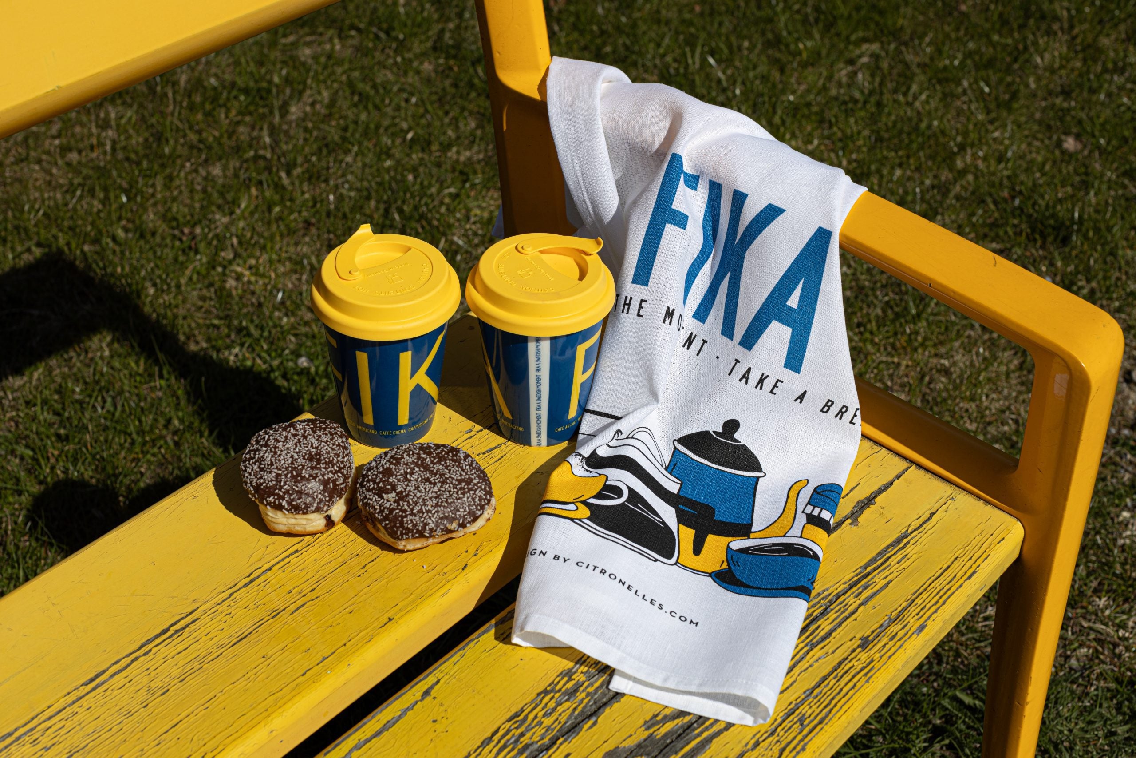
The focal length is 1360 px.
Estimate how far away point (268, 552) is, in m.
0.821
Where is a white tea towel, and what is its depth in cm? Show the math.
Position in the image: (696, 399)
Edge pixels: (691, 708), (700, 104)
Size in the image = sqrt((700 - 691)^2 + (708 - 104)^2) = 604 px
Physical size: about 37.9 cm
Depth = focal length * physical size / size in the image = 1360 * 37.9 / 604 = 85.3 cm
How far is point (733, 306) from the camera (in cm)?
87.2
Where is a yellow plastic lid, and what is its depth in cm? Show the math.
Position in the image: (541, 285)
Edge pixels: (466, 287), (615, 282)
Size in the image = sqrt((615 - 466)^2 + (287 - 282)^2) = 149 px
Physical size: about 9.0 cm
Depth = focal length * physical size / size in the image = 1360 * 9.0 / 149 = 82.1 cm
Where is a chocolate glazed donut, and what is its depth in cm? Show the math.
Position in the image: (424, 494)
Edge pixels: (357, 499), (492, 491)
Size in the image = sqrt((492 - 357)^2 + (499 - 491)^2) = 135 px
Physical size: about 8.1 cm
Depth = focal length * physical size / size in the image = 1360 * 8.1 / 135 = 81.6 cm
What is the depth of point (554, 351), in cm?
82.8
